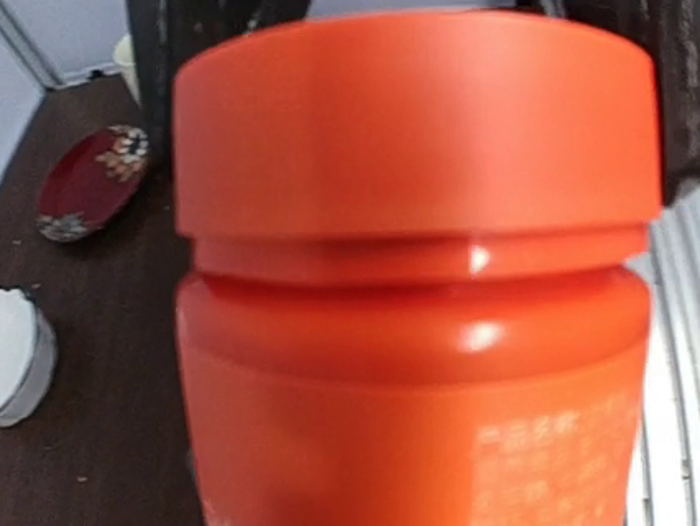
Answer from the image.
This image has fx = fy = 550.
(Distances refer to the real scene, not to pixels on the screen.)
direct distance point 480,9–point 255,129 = 26.9 inches
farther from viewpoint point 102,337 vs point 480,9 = point 480,9
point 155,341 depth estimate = 17.8 inches
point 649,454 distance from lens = 12.1 inches
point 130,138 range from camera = 22.9 inches
